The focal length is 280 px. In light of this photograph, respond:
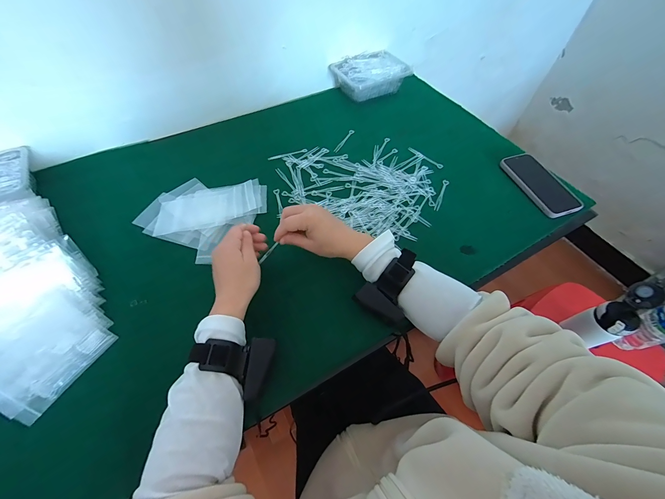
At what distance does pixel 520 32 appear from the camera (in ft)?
3.225

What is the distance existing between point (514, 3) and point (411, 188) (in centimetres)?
88.1

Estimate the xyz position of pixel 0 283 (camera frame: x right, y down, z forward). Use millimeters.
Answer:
(-418, 43, 355)

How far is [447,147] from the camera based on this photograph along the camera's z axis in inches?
25.75

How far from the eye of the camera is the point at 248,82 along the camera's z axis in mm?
825

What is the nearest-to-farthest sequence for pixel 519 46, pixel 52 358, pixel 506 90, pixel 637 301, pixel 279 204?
1. pixel 52 358
2. pixel 279 204
3. pixel 637 301
4. pixel 519 46
5. pixel 506 90

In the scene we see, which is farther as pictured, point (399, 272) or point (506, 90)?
point (506, 90)

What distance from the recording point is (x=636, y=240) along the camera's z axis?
3.827ft

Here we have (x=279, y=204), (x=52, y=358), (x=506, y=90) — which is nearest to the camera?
(x=52, y=358)

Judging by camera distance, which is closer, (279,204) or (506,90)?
(279,204)

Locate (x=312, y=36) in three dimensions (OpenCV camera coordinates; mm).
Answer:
(-54, -566, 749)

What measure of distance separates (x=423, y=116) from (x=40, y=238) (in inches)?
29.81

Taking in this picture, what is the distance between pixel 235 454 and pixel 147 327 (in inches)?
20.40

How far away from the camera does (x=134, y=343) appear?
2.137 feet

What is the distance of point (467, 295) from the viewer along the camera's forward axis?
380 mm

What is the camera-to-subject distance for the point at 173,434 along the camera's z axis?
0.286 metres

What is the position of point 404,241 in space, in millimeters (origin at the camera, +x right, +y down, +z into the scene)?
(123, -14, 484)

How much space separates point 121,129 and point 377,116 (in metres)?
0.688

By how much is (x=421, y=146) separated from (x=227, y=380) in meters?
0.647

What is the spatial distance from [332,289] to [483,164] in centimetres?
42.0

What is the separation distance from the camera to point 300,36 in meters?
0.753

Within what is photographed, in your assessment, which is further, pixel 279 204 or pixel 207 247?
pixel 279 204

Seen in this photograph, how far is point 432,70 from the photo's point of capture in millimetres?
957
